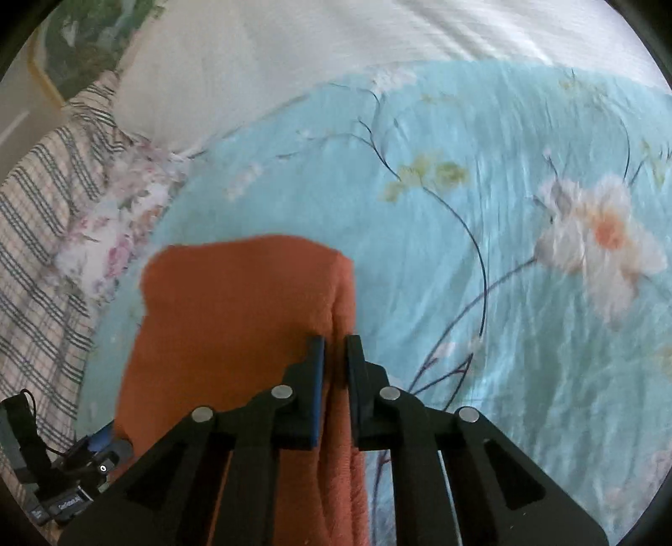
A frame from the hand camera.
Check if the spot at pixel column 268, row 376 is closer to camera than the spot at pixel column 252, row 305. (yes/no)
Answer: Yes
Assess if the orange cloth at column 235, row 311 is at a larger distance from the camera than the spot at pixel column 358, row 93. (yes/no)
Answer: No
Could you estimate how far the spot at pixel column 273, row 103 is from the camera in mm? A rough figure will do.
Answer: Close to 346 mm.
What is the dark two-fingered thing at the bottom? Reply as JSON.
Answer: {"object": "robot gripper"}
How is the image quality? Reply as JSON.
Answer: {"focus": "slightly soft", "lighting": "even, not harsh"}
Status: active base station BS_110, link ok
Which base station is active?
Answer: BS_110
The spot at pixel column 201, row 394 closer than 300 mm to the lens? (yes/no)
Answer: Yes
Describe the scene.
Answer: A two-fingered gripper is closing around a folded orange cloth on a light blue, floral-patterned fabric. White fabric lies across the top, with checked and floral fabrics on the left. Part of another black device is visible at the lower left.
